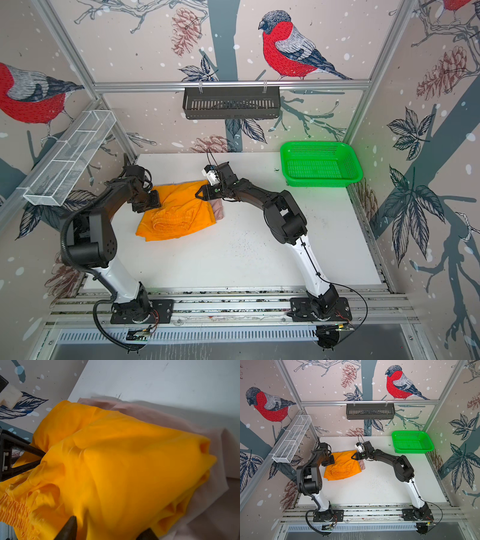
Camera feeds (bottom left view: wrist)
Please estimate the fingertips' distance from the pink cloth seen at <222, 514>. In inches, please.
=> about 4.3 in
